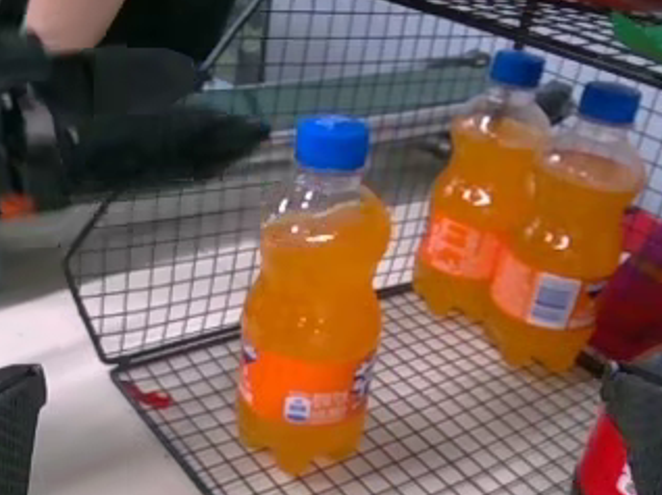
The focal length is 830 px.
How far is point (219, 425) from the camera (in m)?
0.414
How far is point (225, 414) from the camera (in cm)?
42.2
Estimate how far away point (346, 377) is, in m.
0.371
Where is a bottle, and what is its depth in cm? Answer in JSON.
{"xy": [313, 306], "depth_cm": 35.1}
